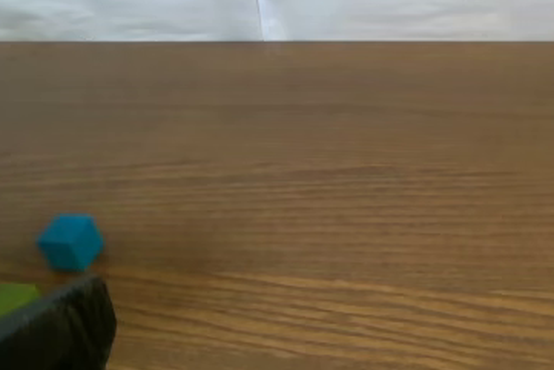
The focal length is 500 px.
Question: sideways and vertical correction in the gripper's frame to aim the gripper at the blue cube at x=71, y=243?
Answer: Left: 19.0 centimeters / down: 13.8 centimeters.

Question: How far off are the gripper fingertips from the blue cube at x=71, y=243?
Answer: ~29.8 centimeters.

